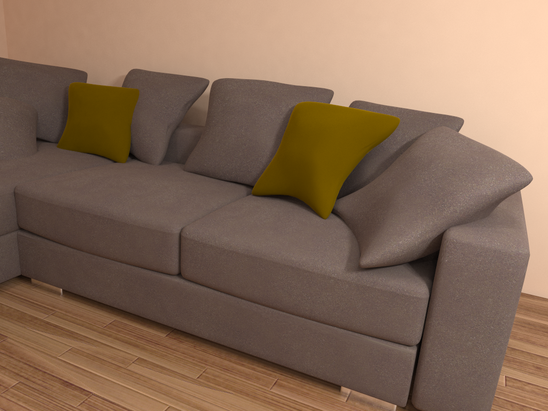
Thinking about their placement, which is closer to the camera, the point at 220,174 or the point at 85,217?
the point at 85,217

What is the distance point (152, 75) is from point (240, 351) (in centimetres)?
199

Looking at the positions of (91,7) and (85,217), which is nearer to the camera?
(85,217)

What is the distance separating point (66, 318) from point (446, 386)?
1696 millimetres

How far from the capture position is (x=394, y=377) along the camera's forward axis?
174 centimetres

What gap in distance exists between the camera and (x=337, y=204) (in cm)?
214

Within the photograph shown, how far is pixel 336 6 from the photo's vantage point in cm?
290

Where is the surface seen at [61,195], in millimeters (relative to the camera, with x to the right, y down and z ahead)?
(-1012, -50, 2264)

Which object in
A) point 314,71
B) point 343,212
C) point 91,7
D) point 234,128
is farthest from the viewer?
point 91,7

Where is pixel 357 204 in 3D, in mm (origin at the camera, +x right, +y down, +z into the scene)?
(356, -6, 2016)

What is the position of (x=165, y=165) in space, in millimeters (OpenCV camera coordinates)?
(-683, -253, 2976)

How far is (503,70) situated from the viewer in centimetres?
261

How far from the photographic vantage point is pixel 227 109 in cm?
267

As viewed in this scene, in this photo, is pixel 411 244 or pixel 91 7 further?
pixel 91 7

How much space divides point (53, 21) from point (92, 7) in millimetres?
446

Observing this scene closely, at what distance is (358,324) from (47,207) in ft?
5.10

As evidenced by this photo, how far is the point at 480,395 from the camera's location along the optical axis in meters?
1.62

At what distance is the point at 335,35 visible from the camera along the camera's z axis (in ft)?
9.66

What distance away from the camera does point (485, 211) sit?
1653 mm

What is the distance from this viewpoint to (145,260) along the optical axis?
2.10 meters

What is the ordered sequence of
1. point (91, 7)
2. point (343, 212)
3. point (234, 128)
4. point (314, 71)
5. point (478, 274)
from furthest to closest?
1. point (91, 7)
2. point (314, 71)
3. point (234, 128)
4. point (343, 212)
5. point (478, 274)

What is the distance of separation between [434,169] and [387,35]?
4.66 ft

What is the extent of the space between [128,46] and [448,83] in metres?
2.35
